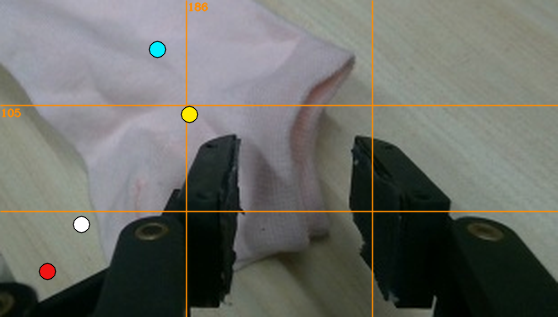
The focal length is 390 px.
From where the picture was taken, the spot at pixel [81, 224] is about 13 cm away.
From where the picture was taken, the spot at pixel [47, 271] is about 13 cm away.
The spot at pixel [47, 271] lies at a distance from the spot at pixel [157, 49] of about 9 cm.
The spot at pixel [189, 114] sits 12 cm from the camera.
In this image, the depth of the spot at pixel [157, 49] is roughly 14 cm.
